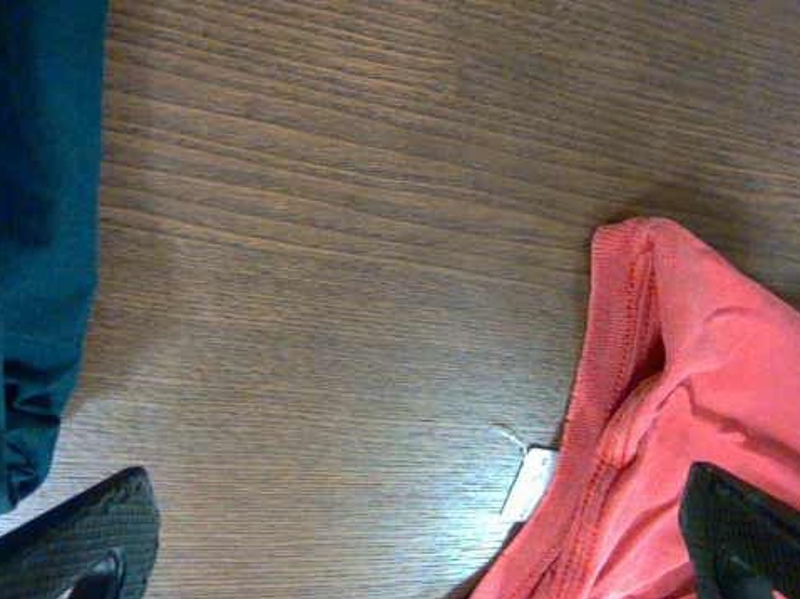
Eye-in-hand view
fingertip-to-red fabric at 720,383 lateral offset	Right 10.6 cm
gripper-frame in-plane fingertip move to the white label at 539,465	Right 4.3 cm, down 7.1 cm
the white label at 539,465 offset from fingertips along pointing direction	8.3 cm
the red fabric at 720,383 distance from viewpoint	19.3 cm
